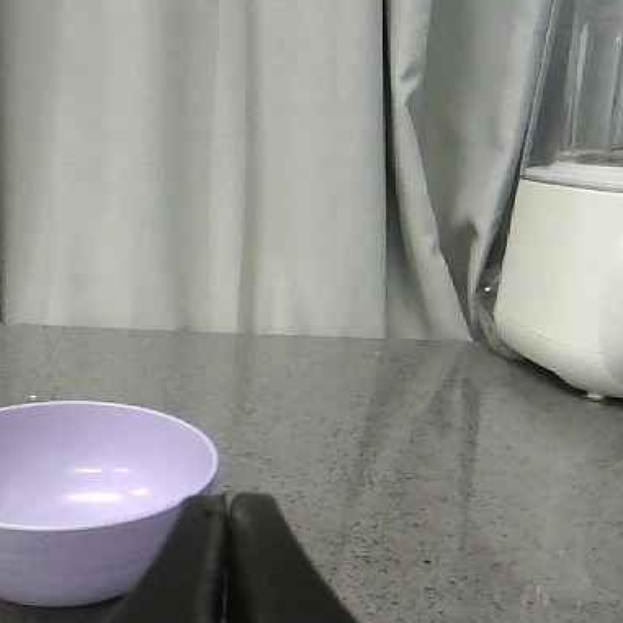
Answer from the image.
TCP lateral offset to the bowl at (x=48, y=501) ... 3.4 in left
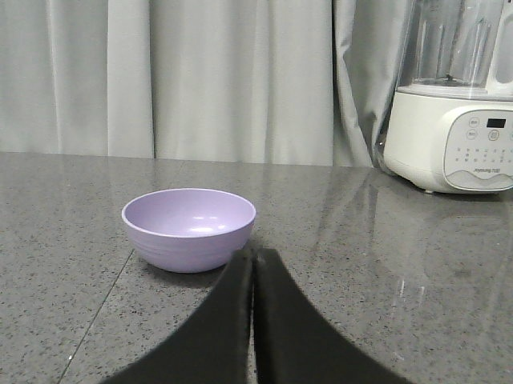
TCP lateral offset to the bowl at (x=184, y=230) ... 3.0 in left
